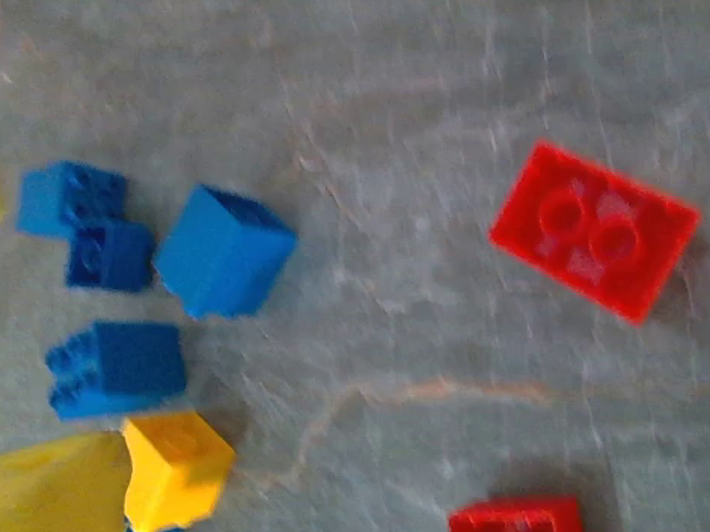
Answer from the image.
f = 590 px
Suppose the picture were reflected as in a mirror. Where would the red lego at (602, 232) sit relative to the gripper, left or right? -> left
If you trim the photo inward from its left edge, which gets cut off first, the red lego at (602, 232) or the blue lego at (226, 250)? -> the blue lego
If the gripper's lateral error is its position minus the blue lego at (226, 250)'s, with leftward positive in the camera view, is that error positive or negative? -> negative
